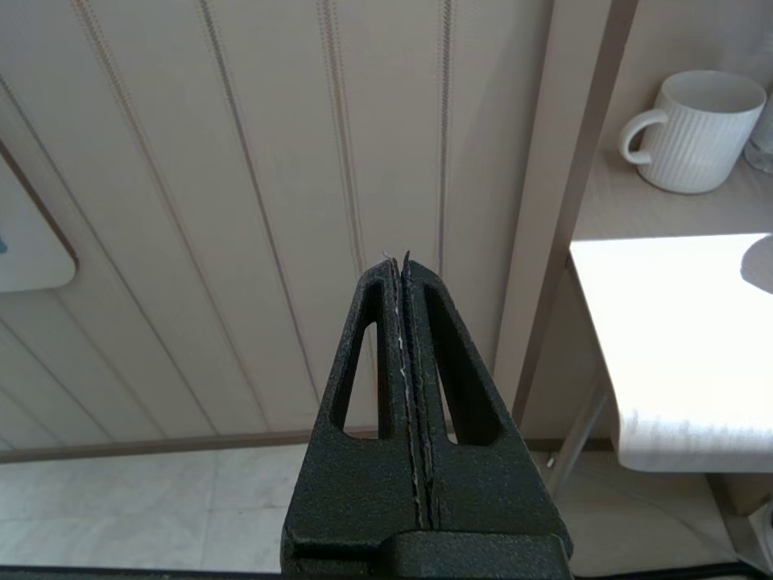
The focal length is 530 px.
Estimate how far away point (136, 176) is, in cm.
60.5
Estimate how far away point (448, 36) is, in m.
0.50
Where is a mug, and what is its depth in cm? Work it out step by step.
Pixel: (695, 130)
Endpoints: (658, 187), (717, 71)
Size in pixels = √((717 - 658)² + (187 - 71)²) = 130 px
True size ≈ 11.8 cm
Distance = focal length · true size / size in pixels = 530 · 11.8 / 130 = 48.1 cm
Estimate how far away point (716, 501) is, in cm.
92.0
